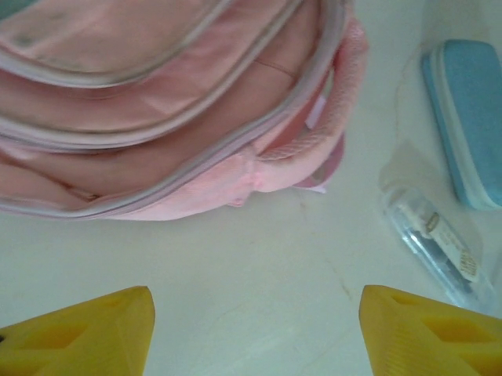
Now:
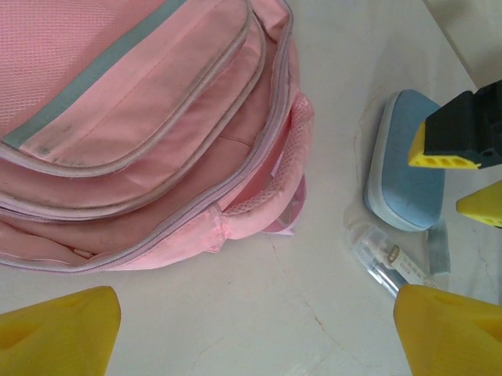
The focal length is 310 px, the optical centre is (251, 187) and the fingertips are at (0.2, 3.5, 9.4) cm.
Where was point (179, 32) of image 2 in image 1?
out of view
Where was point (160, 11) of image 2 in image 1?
out of view
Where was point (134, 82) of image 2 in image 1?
out of view
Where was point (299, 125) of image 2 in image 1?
[351, 59]
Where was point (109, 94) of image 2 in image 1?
out of view
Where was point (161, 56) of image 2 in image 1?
out of view
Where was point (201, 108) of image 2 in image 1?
[237, 17]
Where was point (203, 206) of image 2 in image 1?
[236, 146]
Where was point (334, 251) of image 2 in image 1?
[367, 215]
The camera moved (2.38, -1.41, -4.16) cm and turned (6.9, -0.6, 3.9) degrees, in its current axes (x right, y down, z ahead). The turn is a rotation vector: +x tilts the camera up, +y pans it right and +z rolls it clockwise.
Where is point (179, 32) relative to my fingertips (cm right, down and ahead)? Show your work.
Match in image 1: out of view, so can't triangulate
Estimated depth ≈ 21.6 cm
Right of the camera = (x - centre x) · depth / focal length = (179 - 251) · 21.6 / 310 = -5.0 cm
Down from the camera = (y - centre y) · depth / focal length = (32 - 187) · 21.6 / 310 = -10.8 cm
Offset = (right, down, depth) - fingertips = (-5.0, -10.8, 21.6) - (0.2, 3.5, 9.4) = (-5.2, -14.3, 12.2) cm
Would closing now pinch that exact spot? no
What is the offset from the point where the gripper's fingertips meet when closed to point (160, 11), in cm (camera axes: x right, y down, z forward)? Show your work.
Match in image 1: out of view, so can't triangulate
Estimated depth ≈ 21.0 cm
Right of the camera ≈ -6.3 cm
Down from the camera ≈ -12.1 cm
Offset = (right, down, depth) - fingertips = (-6.3, -12.1, 21.0) - (0.2, 3.5, 9.4) = (-6.5, -15.6, 11.6) cm
Would closing now pinch that exact spot? no
